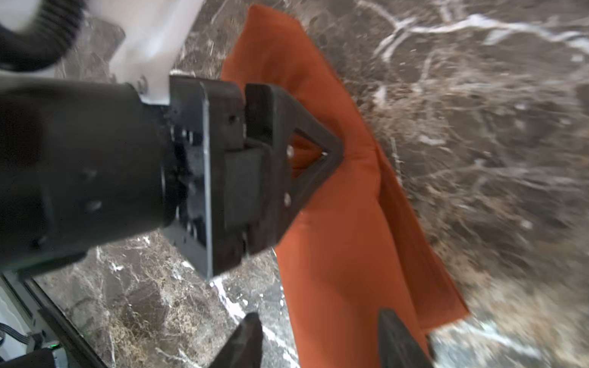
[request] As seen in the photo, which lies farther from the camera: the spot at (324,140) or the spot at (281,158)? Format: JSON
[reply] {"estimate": "spot at (324,140)"}
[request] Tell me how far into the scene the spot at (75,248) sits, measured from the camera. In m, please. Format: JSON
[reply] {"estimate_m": 0.088}
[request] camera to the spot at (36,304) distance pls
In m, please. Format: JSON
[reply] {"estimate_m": 0.445}
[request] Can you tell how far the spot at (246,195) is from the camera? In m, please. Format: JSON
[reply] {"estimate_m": 0.096}
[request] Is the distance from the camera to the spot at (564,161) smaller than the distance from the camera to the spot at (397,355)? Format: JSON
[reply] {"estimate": false}
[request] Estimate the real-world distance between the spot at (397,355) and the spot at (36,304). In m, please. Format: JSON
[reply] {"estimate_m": 0.585}
